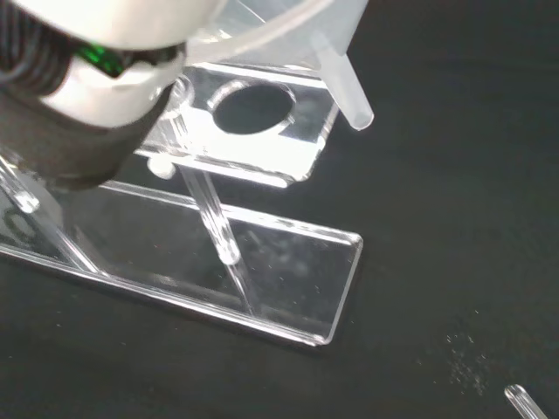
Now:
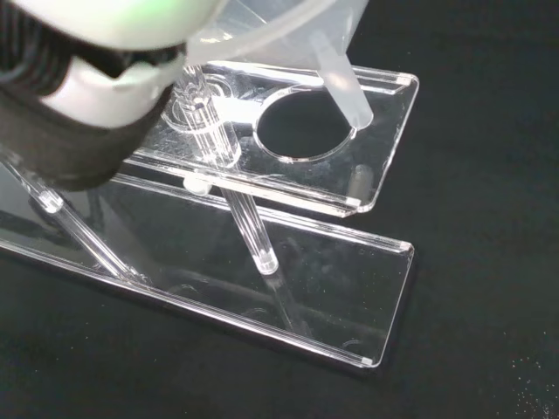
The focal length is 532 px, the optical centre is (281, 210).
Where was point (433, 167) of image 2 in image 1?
[382, 170]
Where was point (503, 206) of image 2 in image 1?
[442, 203]
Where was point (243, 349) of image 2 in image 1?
[205, 332]
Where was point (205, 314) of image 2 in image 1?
[170, 302]
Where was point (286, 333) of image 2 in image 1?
[245, 315]
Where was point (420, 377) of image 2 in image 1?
[365, 351]
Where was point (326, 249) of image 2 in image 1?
[284, 242]
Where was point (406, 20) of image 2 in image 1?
[360, 43]
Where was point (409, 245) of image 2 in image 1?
[358, 237]
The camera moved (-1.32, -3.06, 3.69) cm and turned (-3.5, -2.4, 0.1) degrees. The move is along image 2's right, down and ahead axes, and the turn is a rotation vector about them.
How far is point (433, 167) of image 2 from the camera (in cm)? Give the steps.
Match in image 1: (382, 170)
Lens distortion: small
Without the rotation = (382, 170) rotated by (3.5, 2.4, -0.1) degrees = (406, 136)
Disparity in y = 136 - 167 = -31 px
Pixels from centre = 136 - 210 = -74 px
Depth = (focal length * move down - pixels from centre * move ahead) / disparity = (532 * (-3.06) - (-74) * 3.69) / (-31) = (-1627.92 - (-273.06)) / (-31) = -1354.86 / (-31) = 43.7 cm
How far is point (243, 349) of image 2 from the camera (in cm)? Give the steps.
Match in image 1: (205, 332)
Lens distortion: small
Without the rotation = (205, 332) rotated by (3.5, 2.4, -0.1) degrees = (229, 298)
Disparity in y = 298 - 349 = -51 px
Pixels from centre = 298 - 210 = 88 px
Depth = (focal length * move down - pixels from centre * move ahead) / disparity = (532 * (-3.06) - 88 * 3.69) / (-51) = (-1627.92 - 324.72) / (-51) = -1952.64 / (-51) = 38.3 cm
